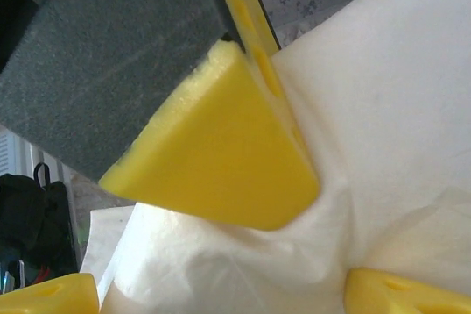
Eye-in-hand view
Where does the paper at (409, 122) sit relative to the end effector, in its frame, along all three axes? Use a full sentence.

Seen from the gripper's frame, the fingertips reach the paper at (409, 122) by moving 42 mm to the right, 47 mm up and 2 mm forward.

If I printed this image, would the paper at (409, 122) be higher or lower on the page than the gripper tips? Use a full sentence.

The paper at (409, 122) is higher in the image.

